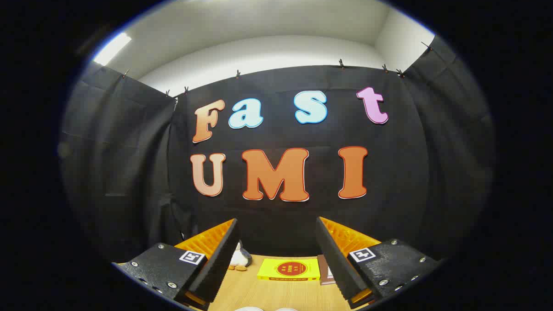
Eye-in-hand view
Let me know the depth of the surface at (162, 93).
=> about 102.8 cm
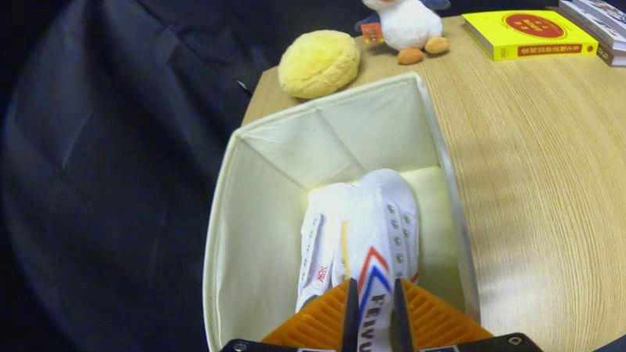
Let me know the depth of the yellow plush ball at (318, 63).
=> about 40.3 cm
